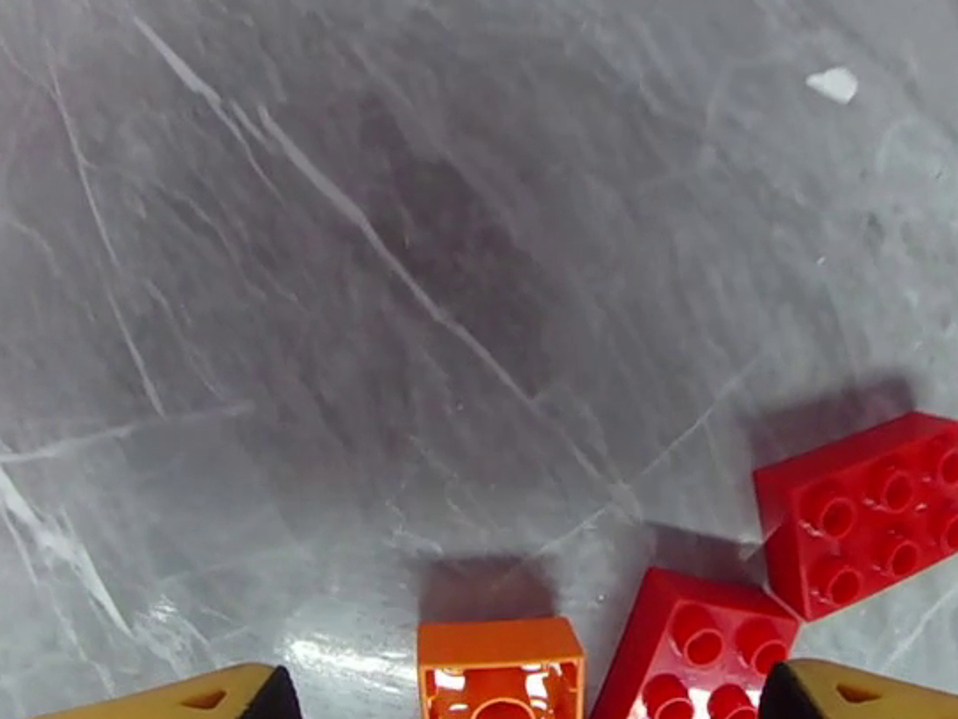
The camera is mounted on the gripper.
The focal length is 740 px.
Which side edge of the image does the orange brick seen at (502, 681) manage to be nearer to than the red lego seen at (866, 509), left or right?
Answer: Left
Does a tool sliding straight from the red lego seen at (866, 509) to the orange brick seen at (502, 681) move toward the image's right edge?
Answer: No
